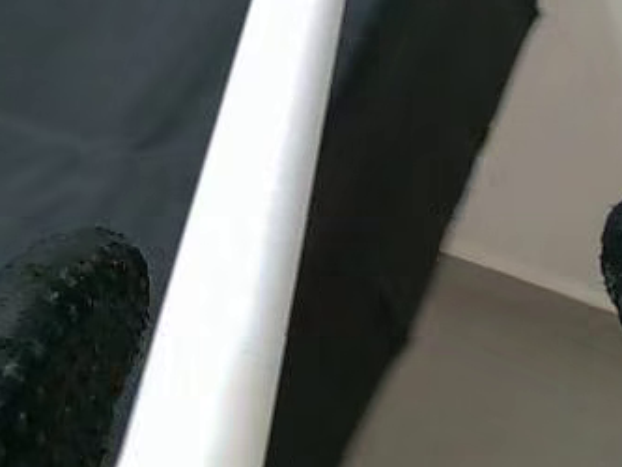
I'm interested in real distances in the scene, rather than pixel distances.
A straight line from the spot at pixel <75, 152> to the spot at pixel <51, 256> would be one hundred ninety-six millimetres long.
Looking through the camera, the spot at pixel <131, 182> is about two hundred fifty-seven millimetres away.
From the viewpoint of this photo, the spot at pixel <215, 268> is two hundred eighteen millimetres away.
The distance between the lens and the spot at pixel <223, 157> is two hundred forty-five millimetres.
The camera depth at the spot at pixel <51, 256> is eighty-five millimetres.
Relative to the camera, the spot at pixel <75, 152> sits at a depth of two hundred seventy millimetres.
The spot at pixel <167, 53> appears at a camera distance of two hundred ninety-five millimetres.
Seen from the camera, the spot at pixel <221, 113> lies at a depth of two hundred sixty millimetres.
